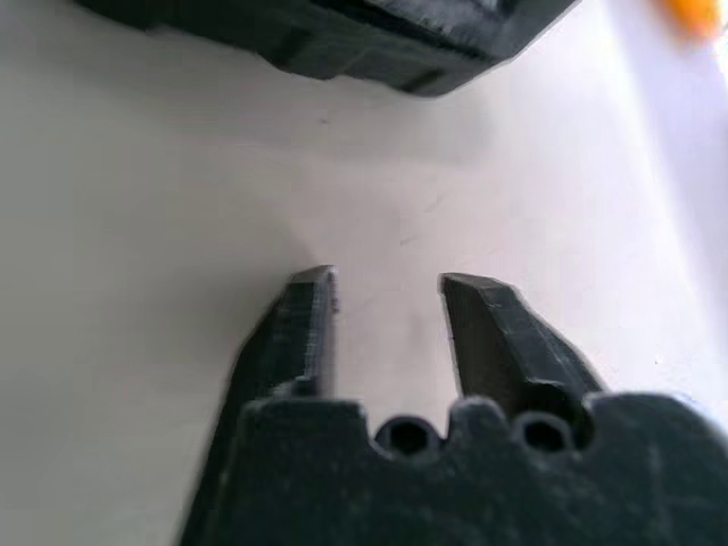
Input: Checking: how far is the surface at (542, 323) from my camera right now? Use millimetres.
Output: It's about 77 millimetres away.
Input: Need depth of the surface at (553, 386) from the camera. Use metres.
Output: I'd say 0.066 metres.
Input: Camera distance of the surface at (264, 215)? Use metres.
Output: It's 0.103 metres away.
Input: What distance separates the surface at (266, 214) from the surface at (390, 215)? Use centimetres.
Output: roughly 3.8 centimetres
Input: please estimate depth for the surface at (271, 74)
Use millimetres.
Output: Somewhere near 108 millimetres.
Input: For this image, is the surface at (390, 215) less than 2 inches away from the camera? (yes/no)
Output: No.
